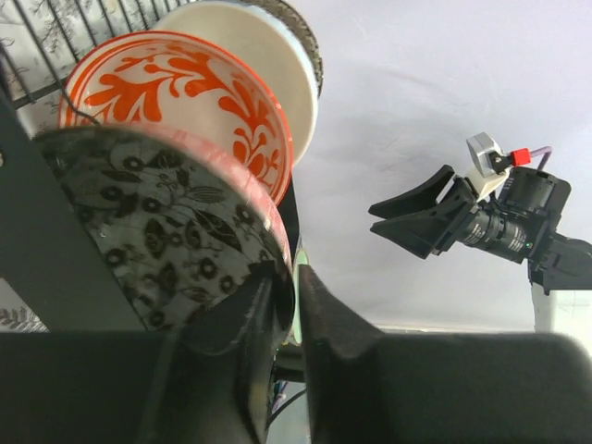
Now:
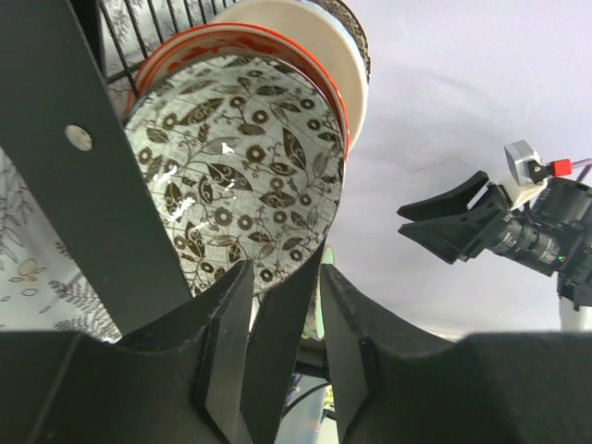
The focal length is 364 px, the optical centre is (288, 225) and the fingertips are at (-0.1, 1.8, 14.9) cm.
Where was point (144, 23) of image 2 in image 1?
[80, 34]
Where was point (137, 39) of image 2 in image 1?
[70, 50]
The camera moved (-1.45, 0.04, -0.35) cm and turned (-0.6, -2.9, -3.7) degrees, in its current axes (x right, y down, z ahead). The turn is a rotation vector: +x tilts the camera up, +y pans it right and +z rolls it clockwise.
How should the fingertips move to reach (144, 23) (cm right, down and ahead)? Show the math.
In image 1: (80, 34)
Lens distortion: small
With the camera's turn undone = (80, 34) rotated by (0.6, 2.9, 3.7) degrees = (115, 22)
Disparity in x = 115 - 144 = -29 px
Pixels from centre = 115 - 288 = -173 px
Depth = (focal length * move right - pixels from centre * move ahead) / disparity = (364 * (-1.45) - (-173) * (-0.35)) / (-29) = (-527.8 - 60.55) / (-29) = -588.35 / (-29) = 20.3 cm
Right of the camera ≈ -8.1 cm
Down from the camera ≈ -11.4 cm
From the fingertips = (right, down, depth) - fingertips = (-8.1, -11.4, 20.3) - (-0.1, 1.8, 14.9) = (-8.0, -13.2, 5.4) cm
Would the fingertips close on that exact spot? no
